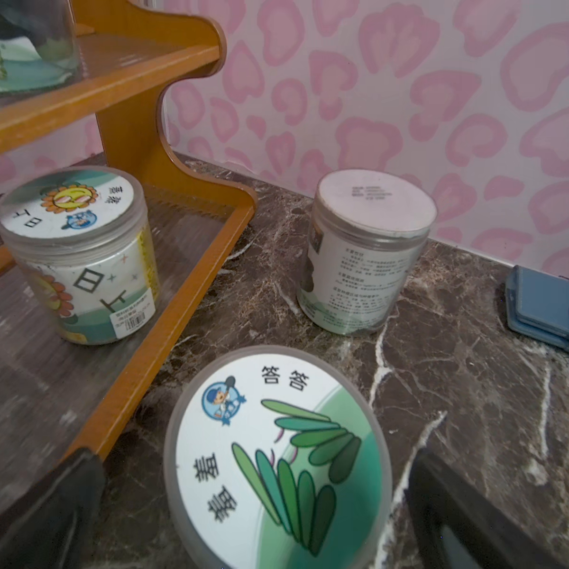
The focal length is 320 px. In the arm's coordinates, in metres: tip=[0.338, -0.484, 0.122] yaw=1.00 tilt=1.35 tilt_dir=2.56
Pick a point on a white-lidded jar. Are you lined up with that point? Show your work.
White-lidded jar: at (374, 214)
Going straight down, the gripper lands at: (250, 489)
Gap right in the image ≈ 0.081 m
Gap up in the image ≈ 0.148 m
Image right, in the arm's axes = (cos(yaw), sin(yaw)) = (cos(1.00), sin(1.00)) = (0.540, 0.841)
Image up, in the arm's axes = (-sin(yaw), cos(yaw)) = (-0.841, 0.540)
Move = gap right × image right + gap up × image up = 0.081 × (0.540, 0.841) + 0.148 × (-0.841, 0.540) = (-0.081, 0.148) m
Target = tip + move = (0.338, -0.484) + (-0.081, 0.148) = (0.257, -0.336) m
Length of the move = √((-0.081)² + 0.148²) = 0.169 m
Lined up (within 0.02 m)? 0.169 ≥ 0.02, so no
